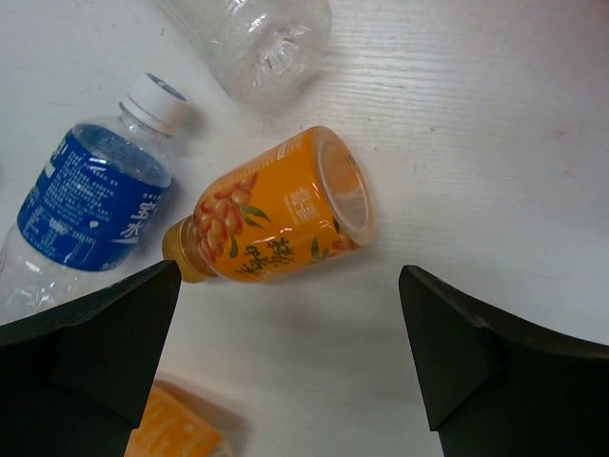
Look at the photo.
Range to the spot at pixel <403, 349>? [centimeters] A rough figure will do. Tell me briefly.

I'd say 23 cm.

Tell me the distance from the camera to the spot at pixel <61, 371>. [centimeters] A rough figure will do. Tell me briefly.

It's about 8 cm away.

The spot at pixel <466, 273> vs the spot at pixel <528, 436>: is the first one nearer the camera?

no

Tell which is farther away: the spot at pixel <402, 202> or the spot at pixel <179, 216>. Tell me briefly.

the spot at pixel <179, 216>

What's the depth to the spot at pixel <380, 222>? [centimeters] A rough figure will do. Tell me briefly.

Estimated at 23 cm.

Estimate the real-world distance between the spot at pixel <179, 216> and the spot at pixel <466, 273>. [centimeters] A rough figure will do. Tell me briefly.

Just about 19 cm.

